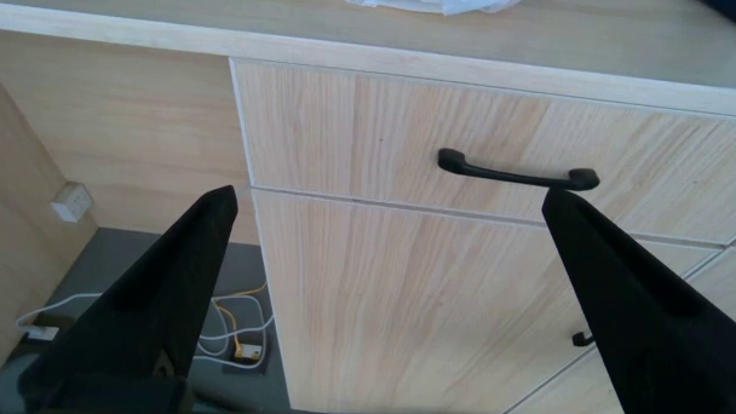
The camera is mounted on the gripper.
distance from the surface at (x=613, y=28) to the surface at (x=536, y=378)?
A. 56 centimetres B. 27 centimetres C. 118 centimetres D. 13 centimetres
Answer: A. 56 centimetres
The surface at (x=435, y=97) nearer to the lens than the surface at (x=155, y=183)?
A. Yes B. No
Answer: A. Yes
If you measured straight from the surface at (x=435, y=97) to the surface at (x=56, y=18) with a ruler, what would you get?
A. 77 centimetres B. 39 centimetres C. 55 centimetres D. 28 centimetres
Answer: D. 28 centimetres
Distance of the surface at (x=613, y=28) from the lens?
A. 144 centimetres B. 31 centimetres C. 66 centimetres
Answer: B. 31 centimetres
